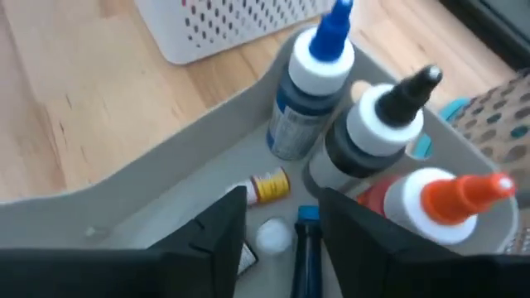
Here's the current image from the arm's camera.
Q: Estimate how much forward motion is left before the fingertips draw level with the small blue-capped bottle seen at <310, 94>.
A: That'd be 36mm.
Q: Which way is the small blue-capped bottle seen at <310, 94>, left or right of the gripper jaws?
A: Looks like right.
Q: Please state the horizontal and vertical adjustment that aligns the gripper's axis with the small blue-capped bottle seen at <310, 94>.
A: It's 12mm right and 35mm up.
